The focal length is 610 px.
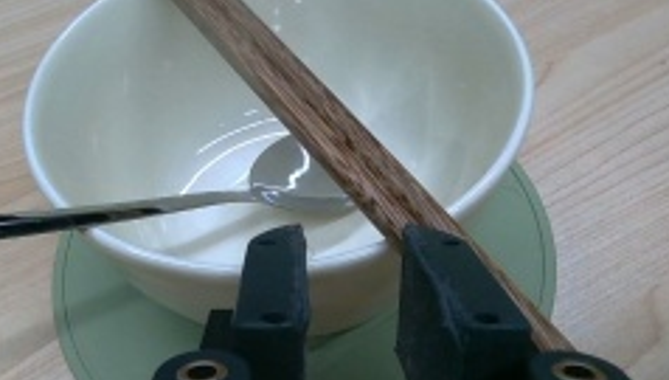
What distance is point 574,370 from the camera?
0.07 meters

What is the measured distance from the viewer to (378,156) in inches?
5.70

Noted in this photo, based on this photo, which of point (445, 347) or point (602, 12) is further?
point (602, 12)

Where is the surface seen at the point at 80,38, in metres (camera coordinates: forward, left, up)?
(0.193, 0.081, 0.048)

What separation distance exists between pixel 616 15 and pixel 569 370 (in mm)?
330

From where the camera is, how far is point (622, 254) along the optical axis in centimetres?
24.1

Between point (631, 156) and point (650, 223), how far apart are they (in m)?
0.04

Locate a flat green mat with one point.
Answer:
[116,327]

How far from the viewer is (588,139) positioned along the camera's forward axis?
284 millimetres

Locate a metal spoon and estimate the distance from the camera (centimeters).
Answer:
[296, 175], 22.1 centimeters

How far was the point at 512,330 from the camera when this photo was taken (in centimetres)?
7.4

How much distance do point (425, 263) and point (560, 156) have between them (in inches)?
8.09

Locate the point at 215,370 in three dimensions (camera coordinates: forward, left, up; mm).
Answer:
(69, 14, -21)

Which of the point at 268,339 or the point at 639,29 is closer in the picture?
the point at 268,339

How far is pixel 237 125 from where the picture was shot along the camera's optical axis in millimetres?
225

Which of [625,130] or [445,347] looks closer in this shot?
[445,347]

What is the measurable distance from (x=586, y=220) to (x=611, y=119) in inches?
2.63

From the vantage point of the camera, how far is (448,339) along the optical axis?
0.257ft

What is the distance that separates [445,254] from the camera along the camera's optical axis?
9.4cm
